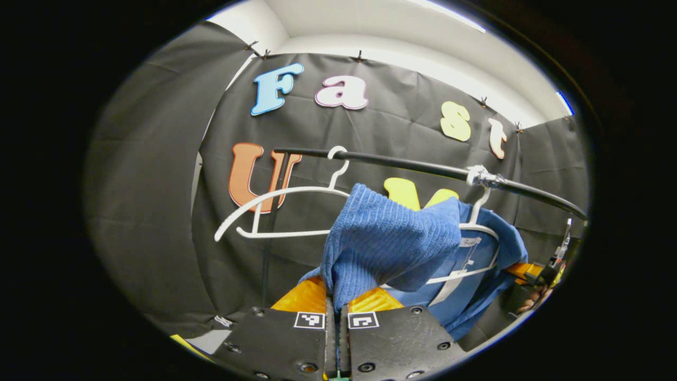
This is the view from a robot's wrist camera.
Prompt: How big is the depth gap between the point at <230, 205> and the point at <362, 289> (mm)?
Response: 512 mm

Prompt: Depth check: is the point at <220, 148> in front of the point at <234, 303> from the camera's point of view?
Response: Yes

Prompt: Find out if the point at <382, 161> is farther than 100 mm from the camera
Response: Yes

